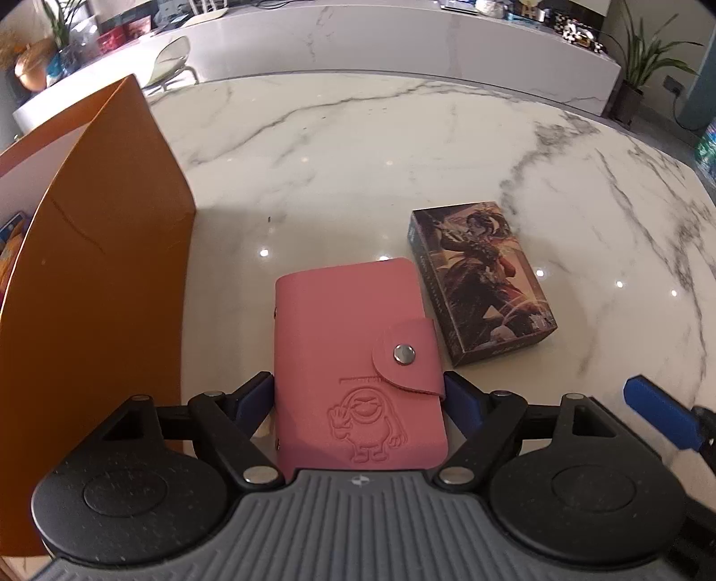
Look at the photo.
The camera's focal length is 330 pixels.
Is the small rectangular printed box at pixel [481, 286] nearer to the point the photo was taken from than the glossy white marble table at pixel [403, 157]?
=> Yes
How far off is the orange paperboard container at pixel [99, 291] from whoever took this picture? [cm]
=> 10.3 cm
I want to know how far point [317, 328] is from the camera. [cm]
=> 14.4 cm
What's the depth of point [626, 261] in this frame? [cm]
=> 19.7 cm
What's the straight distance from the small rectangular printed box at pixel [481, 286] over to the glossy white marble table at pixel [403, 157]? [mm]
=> 136 mm
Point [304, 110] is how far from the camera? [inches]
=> 11.0 in
